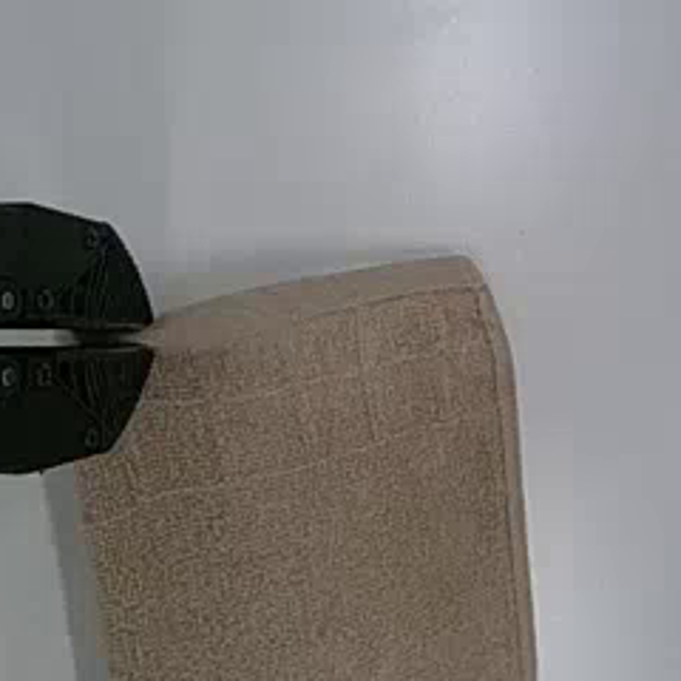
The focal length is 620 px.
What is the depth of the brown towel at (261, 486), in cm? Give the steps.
Actual size: about 17.1 cm
Edges: (84, 500), (517, 467)
Apparent size = sqrt((517 - 84)^2 + (500 - 467)^2) = 434 px
Depth = focal length * actual size / apparent size = 620 * 17.1 / 434 = 24.4 cm
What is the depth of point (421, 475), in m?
0.249
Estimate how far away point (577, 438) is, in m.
0.291
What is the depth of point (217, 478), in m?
0.215
